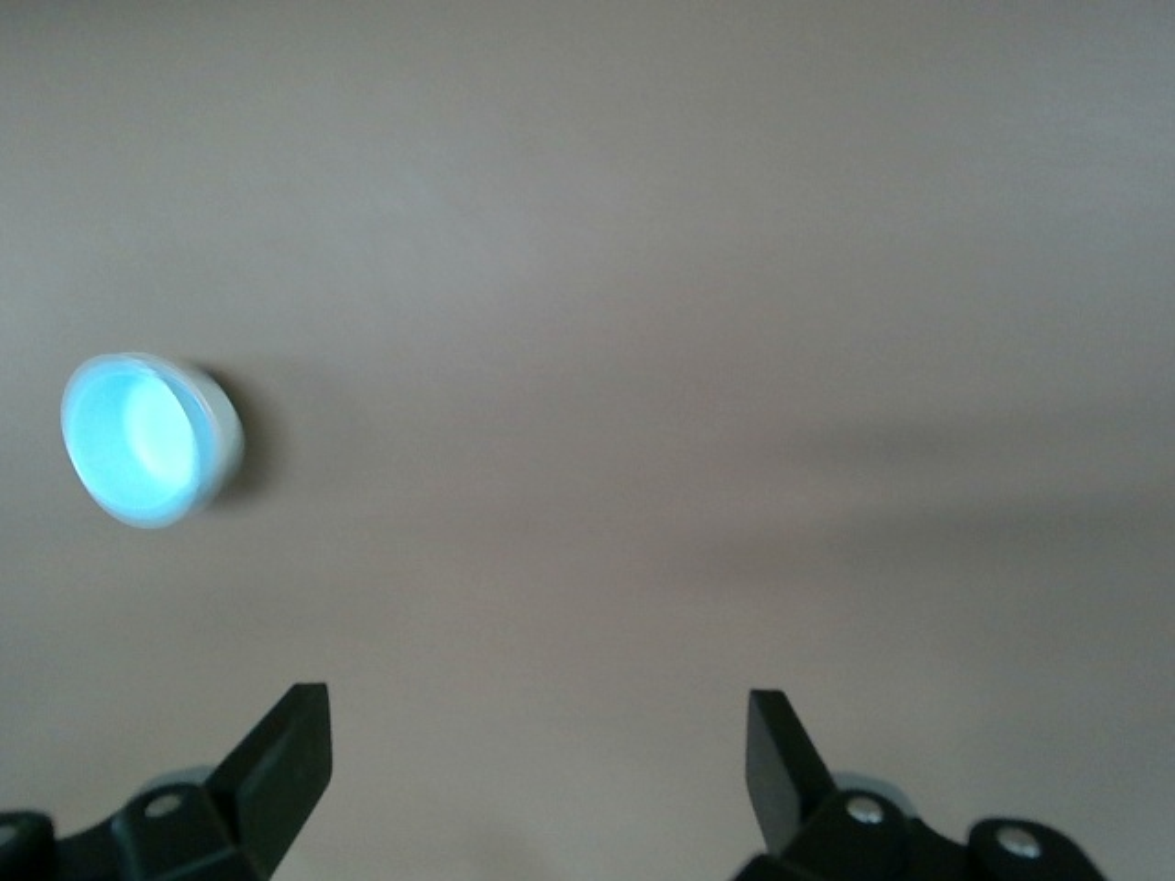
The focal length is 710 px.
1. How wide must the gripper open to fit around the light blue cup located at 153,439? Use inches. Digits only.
5.1
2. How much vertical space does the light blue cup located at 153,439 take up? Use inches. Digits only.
2.0
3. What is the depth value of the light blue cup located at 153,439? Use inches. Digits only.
23.1
